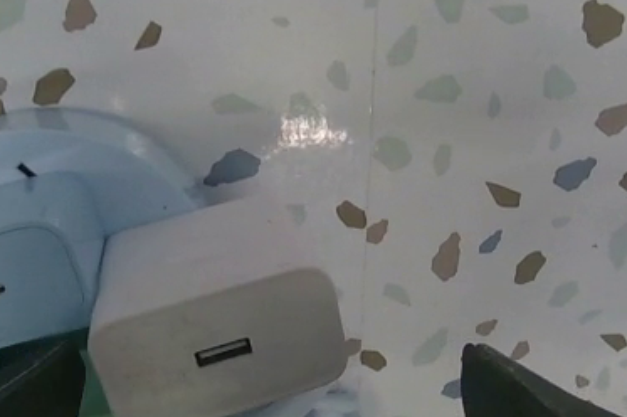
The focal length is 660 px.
gripper lateral delta to the white charger at x=217, y=321 (millimetres; positive means right) = -11
measured fingertip distance to the USB port at x=239, y=347 (millimetres) = 8
